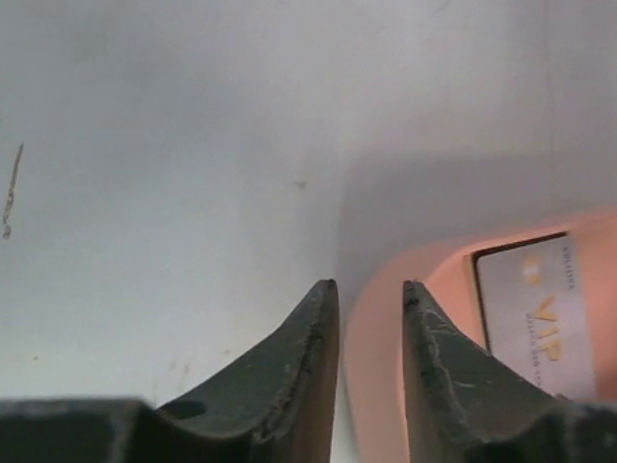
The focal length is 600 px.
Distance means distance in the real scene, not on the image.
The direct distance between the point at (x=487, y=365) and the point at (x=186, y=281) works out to 11.8 centimeters.
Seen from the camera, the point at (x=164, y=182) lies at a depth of 18.7 centimeters.
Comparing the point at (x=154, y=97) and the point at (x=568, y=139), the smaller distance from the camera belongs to the point at (x=154, y=97).
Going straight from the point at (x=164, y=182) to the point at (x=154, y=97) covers 2.6 centimeters.
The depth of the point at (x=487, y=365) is 8.9 centimeters.
